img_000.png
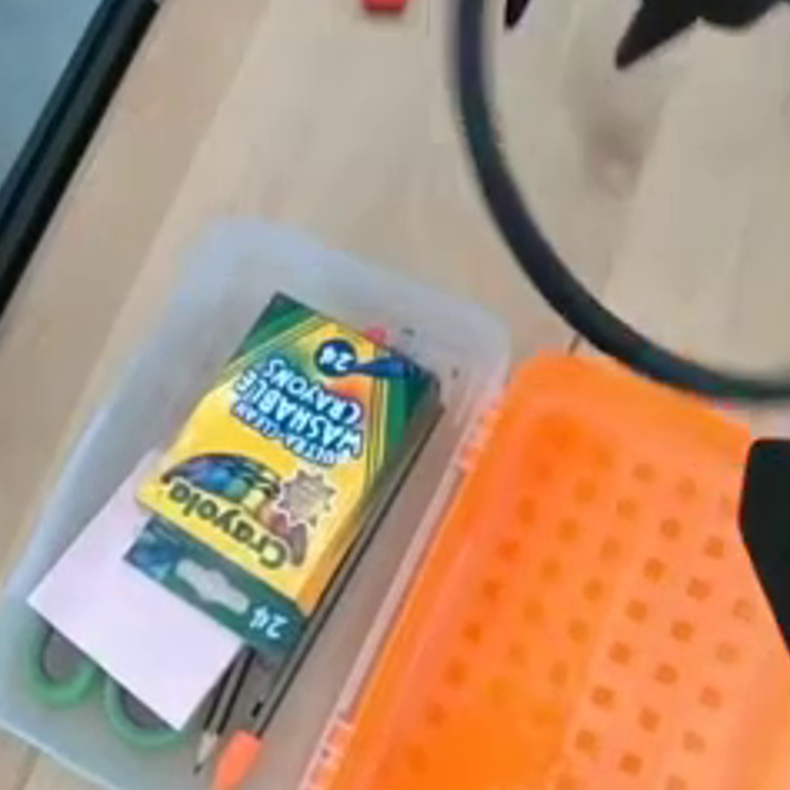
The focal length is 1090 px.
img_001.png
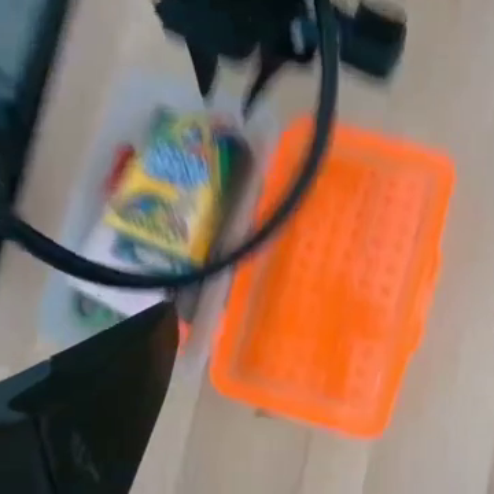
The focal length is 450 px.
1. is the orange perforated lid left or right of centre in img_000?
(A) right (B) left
(A) right
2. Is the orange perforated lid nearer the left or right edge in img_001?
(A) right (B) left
(A) right
